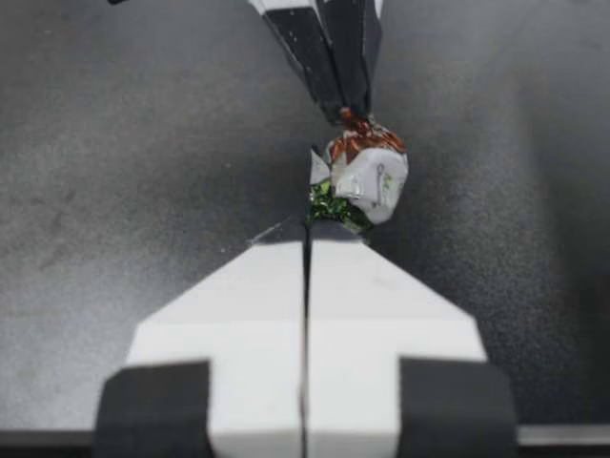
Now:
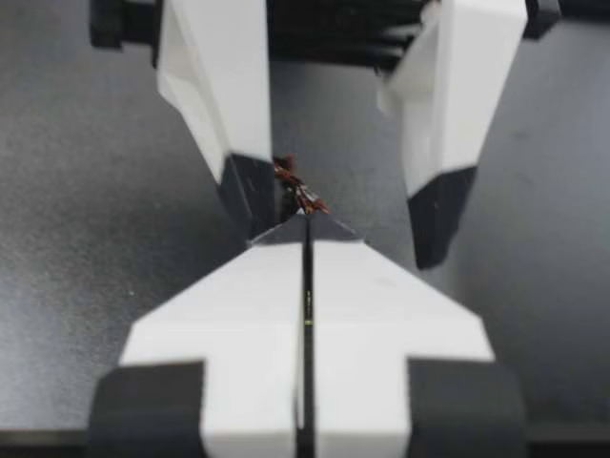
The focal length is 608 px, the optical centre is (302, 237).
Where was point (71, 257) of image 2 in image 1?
[163, 230]
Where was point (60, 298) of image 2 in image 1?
[162, 268]
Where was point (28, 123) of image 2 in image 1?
[98, 118]
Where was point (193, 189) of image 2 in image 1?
[258, 141]
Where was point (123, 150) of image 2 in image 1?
[186, 121]
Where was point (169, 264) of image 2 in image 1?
[251, 217]
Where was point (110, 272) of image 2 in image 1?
[200, 236]
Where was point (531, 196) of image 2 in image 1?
[604, 63]
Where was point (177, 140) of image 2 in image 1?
[234, 99]
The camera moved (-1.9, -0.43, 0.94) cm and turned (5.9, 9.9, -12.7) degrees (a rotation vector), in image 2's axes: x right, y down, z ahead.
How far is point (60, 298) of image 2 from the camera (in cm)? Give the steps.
In image 1: (162, 268)
Lens distortion: small
With the camera's turn undone = (162, 268) rotated by (-5.9, -9.9, 12.7) degrees = (34, 289)
Disparity in x = 34 - 60 = -26 px
Pixels from centre = 34 - 302 = -268 px
Depth = (focal length × move right - pixels from centre × move ahead) / disparity = (608 × (-1.9) - (-268) × 0.94) / (-26) = (-1155.2 - (-251.92)) / (-26) = -903.28 / (-26) = 34.7 cm
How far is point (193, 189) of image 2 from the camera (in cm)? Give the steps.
In image 1: (258, 141)
Lens distortion: small
With the camera's turn undone = (258, 141) rotated by (-5.9, -9.9, 12.7) degrees = (168, 183)
Disparity in x = 168 - 193 = -25 px
Pixels from centre = 168 - 302 = -134 px
Depth = (focal length × move right - pixels from centre × move ahead) / disparity = (608 × (-1.9) - (-134) × 0.94) / (-25) = (-1155.2 - (-125.96)) / (-25) = -1029.24 / (-25) = 41.2 cm
